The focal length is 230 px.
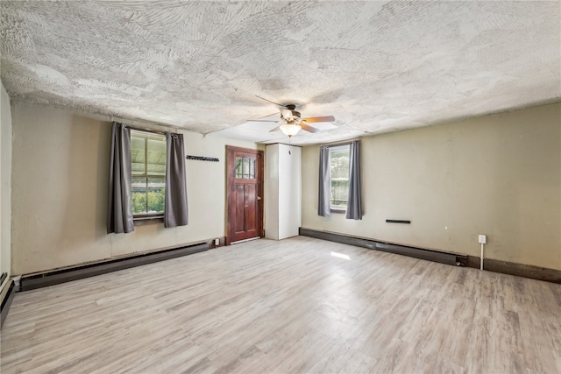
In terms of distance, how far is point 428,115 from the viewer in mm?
3615

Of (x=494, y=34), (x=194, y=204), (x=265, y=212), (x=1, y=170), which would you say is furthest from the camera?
(x=265, y=212)

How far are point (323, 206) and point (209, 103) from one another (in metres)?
3.67

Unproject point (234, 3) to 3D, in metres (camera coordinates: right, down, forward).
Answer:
(-0.28, -1.10, 1.39)

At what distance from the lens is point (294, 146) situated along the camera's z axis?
6199 millimetres

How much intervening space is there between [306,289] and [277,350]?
46.4 inches

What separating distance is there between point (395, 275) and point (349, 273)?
676mm

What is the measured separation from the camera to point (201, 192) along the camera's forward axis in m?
4.84

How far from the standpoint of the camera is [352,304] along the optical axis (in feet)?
8.55

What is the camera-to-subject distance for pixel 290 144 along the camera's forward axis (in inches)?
239

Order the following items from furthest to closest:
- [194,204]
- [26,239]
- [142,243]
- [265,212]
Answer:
[265,212], [194,204], [142,243], [26,239]

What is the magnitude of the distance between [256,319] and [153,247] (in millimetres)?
2718

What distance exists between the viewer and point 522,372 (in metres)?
1.65

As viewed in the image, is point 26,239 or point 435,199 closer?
point 26,239

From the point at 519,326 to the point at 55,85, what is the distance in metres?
5.27

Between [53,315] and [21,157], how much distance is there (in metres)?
2.08

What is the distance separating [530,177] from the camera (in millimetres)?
3348

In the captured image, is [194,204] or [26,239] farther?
[194,204]

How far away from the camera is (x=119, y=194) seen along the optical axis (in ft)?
11.7

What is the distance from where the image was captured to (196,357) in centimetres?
180

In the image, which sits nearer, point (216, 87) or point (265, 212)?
point (216, 87)

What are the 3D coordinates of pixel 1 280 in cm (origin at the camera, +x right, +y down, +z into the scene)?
(-297, 100, 247)

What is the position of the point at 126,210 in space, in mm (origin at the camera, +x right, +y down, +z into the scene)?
(-2414, 371, 3652)
